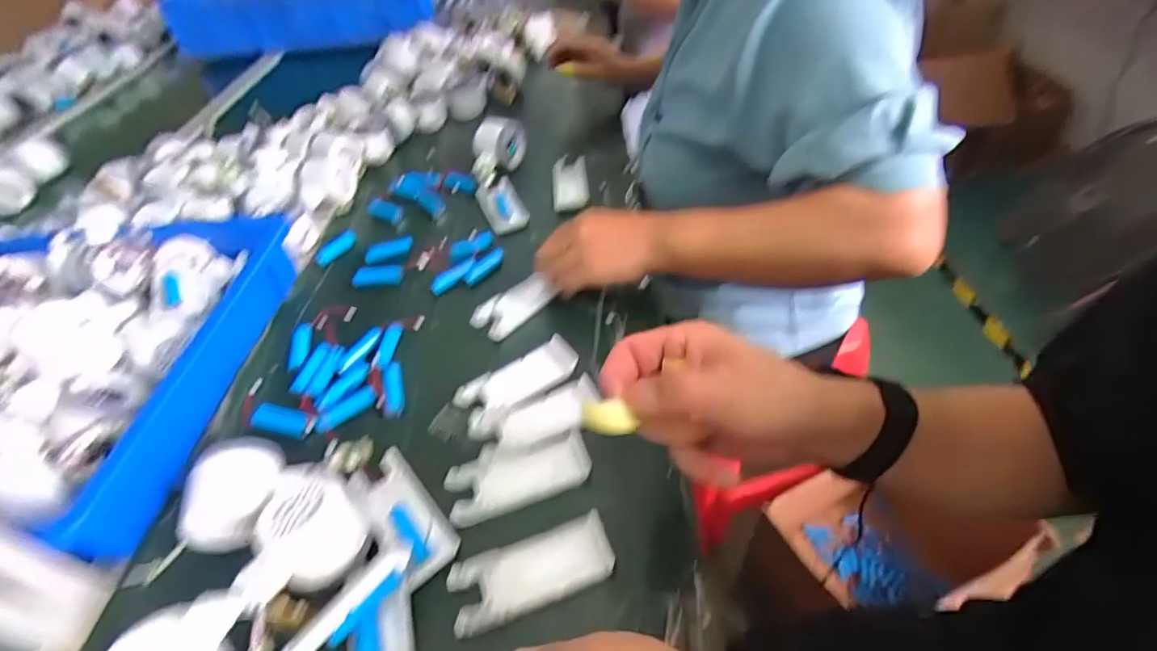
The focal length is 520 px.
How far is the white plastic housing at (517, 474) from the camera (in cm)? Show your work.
Endpoints: (450, 511), (591, 462)
True size ≈ 11.4 cm
Apparent size = √((591 - 450)² + (511 - 462)²) = 149 px
Depth = focal length · true size / apparent size = 520 · 11.4 / 149 = 39.8 cm
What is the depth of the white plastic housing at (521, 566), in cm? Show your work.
Endpoints: (456, 618), (615, 555)
True size ≈ 11.3 cm
Apparent size = √((615 - 456)² + (618 - 555)²) = 171 px
Depth = focal length · true size / apparent size = 520 · 11.3 / 171 = 34.4 cm
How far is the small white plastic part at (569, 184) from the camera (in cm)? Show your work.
Endpoints: (567, 155), (570, 212)
True size ≈ 7.3 cm
Apparent size = √((570 - 567)² + (212 - 155)²) = 57 px
Depth = focal length · true size / apparent size = 520 · 7.3 / 57 = 66.6 cm
